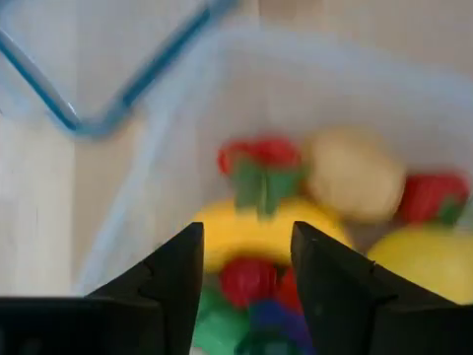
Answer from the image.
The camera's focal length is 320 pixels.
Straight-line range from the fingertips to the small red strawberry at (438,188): 3.7 inches.
